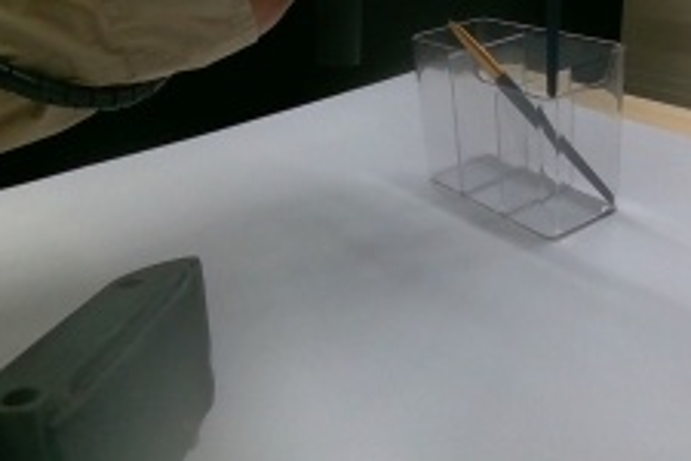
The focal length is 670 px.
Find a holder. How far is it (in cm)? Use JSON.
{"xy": [523, 130], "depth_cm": 36.5}
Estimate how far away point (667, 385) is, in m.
0.273
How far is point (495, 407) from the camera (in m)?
0.273
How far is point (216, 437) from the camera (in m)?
0.276
